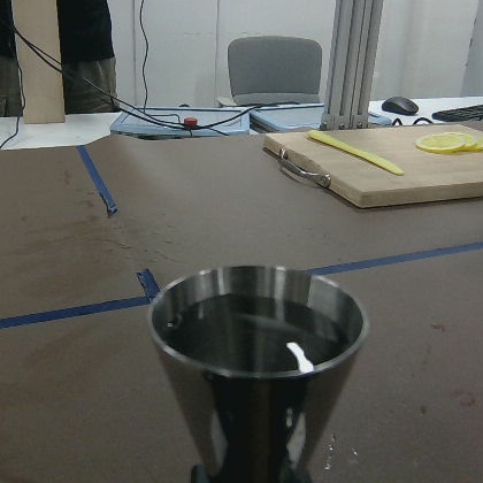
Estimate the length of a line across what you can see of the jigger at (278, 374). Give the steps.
True span ≈ 5.2 cm
Endpoints: (167, 374), (346, 374)
Span in pixels = 346 - 167 = 179 px
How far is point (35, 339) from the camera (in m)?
0.313
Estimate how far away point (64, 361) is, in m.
0.296
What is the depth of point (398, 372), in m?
0.296
